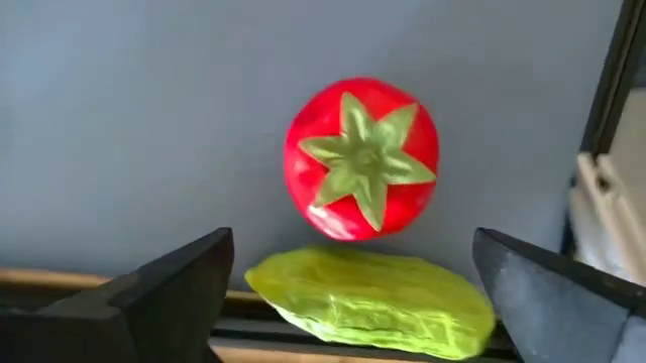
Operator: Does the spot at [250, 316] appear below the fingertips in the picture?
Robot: Yes.
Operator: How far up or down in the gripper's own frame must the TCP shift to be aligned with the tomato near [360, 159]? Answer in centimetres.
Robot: Up by 2.4 centimetres.
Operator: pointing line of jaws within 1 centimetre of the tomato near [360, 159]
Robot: no
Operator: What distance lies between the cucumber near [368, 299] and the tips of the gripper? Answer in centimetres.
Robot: Roughly 5.1 centimetres.
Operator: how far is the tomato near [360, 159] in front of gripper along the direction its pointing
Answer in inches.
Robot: About 0.6 inches.
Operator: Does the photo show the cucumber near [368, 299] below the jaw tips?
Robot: Yes.
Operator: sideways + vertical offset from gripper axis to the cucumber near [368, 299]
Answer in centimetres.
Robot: Right by 0.9 centimetres / down by 4.4 centimetres.
